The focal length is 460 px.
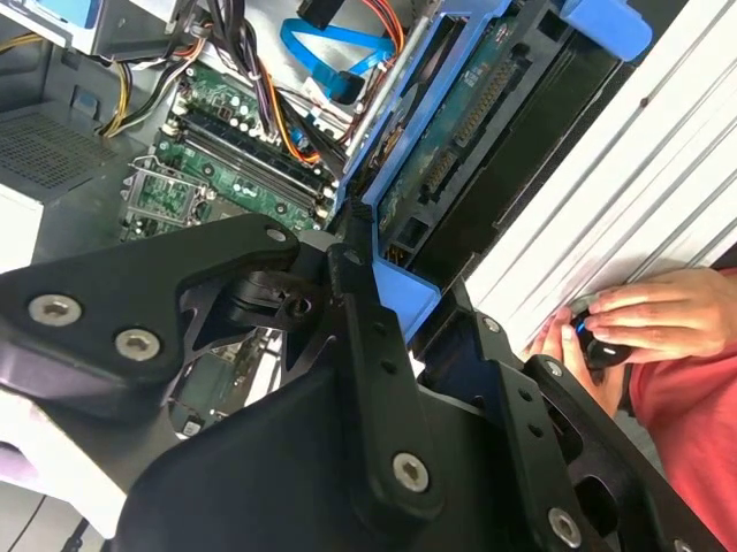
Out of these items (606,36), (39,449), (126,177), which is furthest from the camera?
(126,177)

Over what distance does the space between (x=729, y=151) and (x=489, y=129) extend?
1.420 ft

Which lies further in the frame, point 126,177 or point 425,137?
point 126,177

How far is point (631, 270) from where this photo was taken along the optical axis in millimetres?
476

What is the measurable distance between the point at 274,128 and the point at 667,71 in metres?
0.335

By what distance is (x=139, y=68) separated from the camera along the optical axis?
387 millimetres

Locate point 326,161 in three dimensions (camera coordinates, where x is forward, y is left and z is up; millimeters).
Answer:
(350, 30, 86)

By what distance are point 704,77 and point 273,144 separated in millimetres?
373

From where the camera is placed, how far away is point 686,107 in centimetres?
39.6

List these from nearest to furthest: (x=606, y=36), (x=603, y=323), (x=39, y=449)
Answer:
1. (x=39, y=449)
2. (x=606, y=36)
3. (x=603, y=323)

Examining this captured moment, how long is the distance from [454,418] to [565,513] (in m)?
0.024

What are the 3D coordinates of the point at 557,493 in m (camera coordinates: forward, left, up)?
(0.072, -0.031, -0.035)

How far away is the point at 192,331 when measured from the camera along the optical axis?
94mm

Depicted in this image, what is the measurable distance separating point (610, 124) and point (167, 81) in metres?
0.388

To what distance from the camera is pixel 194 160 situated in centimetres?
41.9

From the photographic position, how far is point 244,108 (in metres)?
0.387

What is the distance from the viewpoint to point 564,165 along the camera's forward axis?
16.80 inches

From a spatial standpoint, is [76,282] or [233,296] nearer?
[76,282]

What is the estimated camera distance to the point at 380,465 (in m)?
0.061

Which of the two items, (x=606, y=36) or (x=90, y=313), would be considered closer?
(x=90, y=313)

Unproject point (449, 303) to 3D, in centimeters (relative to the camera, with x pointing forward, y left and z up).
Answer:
(12.8, -2.3, -0.8)

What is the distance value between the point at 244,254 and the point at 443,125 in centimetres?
6.3

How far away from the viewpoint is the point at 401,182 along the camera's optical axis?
138mm
